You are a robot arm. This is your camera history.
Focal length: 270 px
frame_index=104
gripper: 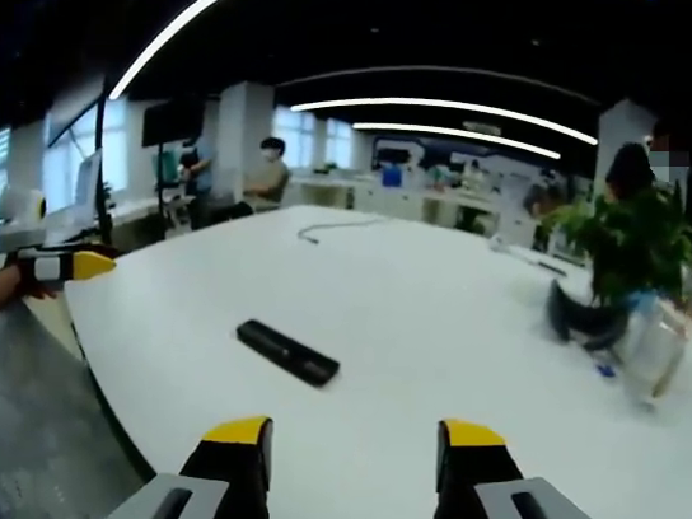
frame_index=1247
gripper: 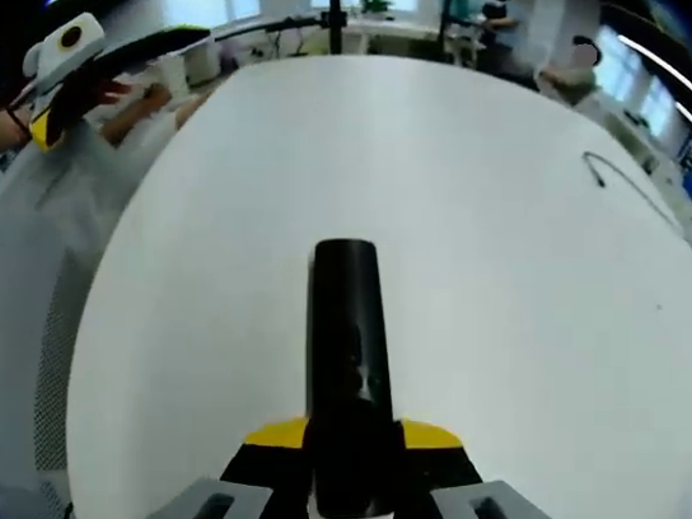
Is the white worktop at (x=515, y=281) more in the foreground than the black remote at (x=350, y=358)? No
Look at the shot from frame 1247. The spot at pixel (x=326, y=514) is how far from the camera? 69 mm, roughly.
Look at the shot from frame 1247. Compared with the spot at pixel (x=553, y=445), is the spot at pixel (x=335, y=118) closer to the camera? No
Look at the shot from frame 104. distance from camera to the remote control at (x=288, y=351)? The depth is 292 mm.
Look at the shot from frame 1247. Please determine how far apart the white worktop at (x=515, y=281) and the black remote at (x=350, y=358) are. It comes to 132 mm.
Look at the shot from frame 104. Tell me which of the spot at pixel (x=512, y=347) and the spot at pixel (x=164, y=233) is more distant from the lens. The spot at pixel (x=164, y=233), I'd say.
